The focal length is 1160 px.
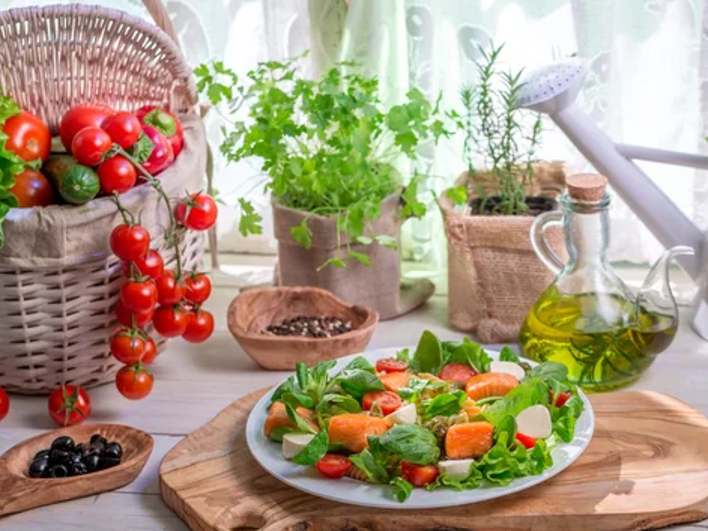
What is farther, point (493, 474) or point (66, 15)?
point (66, 15)

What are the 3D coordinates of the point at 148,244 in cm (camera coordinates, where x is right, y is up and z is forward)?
(-23, 2, 129)

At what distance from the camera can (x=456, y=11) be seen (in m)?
1.68

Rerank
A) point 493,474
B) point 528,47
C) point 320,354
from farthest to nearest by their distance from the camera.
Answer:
point 528,47, point 320,354, point 493,474

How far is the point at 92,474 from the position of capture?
118 centimetres

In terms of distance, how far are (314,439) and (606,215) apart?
457mm

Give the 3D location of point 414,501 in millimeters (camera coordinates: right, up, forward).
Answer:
(55, -217, 1069)

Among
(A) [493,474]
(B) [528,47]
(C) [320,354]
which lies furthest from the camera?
(B) [528,47]

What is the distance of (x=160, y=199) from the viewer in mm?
1357

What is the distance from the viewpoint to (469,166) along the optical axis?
1.58 m

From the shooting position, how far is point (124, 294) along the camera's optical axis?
1.30 metres

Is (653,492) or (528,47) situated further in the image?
(528,47)

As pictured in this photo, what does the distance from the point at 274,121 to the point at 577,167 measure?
487mm

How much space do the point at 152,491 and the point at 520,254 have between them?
0.57 metres

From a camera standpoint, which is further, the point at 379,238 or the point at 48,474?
the point at 379,238

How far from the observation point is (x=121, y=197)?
4.33ft

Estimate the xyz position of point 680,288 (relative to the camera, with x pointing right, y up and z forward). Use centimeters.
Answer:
(48, -3, 171)

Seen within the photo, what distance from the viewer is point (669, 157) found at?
4.90ft

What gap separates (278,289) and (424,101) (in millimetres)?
309

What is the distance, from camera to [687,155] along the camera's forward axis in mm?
1495

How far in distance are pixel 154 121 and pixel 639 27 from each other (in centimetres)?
71

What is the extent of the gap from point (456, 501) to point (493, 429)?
86 mm

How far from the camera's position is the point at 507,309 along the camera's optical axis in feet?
5.03
